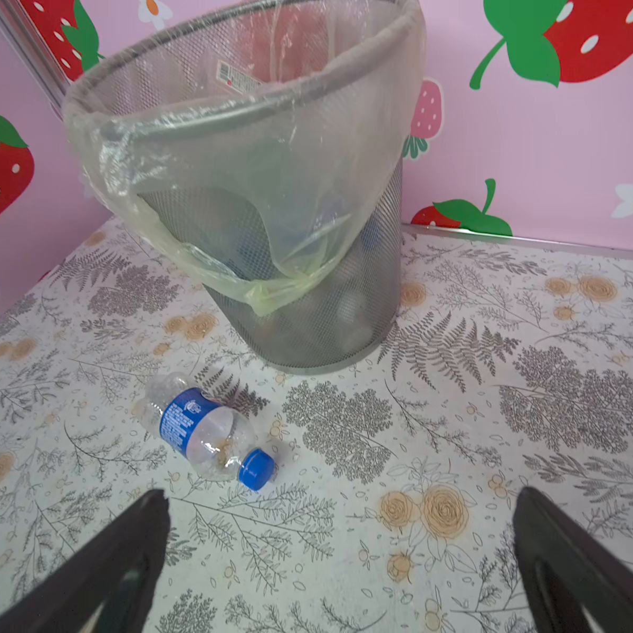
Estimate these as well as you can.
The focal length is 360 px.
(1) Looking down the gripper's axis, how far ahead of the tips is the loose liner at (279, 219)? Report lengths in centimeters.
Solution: 15.7 cm
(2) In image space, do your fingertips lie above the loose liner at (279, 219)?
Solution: no
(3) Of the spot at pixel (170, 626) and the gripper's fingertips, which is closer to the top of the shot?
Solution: the gripper's fingertips
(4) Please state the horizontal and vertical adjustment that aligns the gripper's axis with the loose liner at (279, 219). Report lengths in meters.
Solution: left 0.035 m, then up 0.035 m
